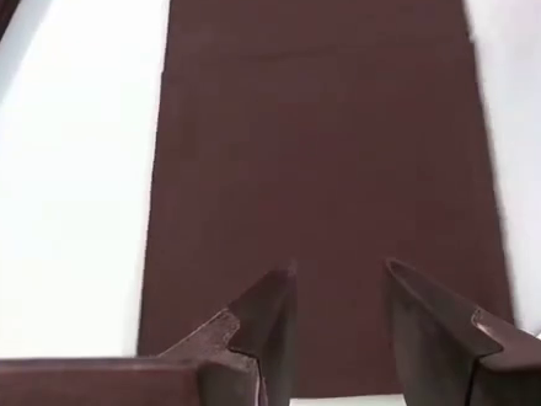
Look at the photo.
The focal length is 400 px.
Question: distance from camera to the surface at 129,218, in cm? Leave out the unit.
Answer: 26.0

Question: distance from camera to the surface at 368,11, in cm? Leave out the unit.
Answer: 27.4

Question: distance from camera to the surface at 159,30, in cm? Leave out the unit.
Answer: 31.1

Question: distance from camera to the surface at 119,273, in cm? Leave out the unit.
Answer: 24.9

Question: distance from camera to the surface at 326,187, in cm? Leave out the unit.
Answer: 23.7

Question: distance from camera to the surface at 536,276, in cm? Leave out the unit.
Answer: 19.7

